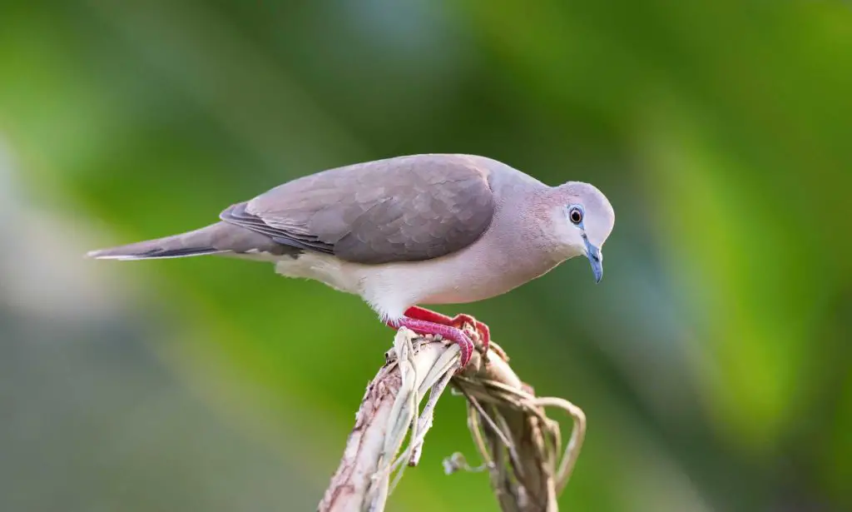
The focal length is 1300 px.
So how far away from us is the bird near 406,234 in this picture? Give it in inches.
25.3 inches

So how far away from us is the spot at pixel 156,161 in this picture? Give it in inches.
32.9 inches

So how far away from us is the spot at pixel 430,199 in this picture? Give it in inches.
25.4 inches

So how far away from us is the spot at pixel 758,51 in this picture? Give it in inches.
29.5 inches

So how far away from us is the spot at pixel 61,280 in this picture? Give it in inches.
34.0 inches

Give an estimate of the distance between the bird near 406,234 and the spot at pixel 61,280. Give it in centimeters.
32.4 centimeters

